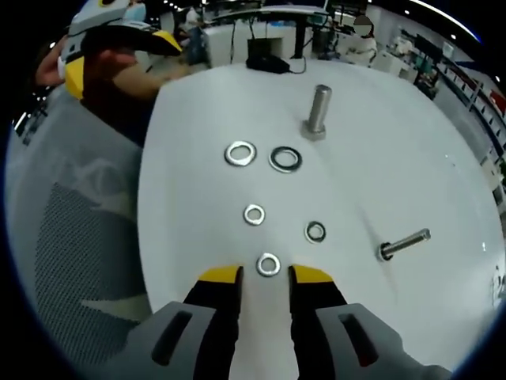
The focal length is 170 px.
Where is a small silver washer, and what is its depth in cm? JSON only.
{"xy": [268, 265], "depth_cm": 12.6}
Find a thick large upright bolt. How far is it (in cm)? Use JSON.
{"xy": [317, 111], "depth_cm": 16.1}
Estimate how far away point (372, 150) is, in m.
0.186
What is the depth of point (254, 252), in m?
0.131
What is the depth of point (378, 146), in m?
0.191
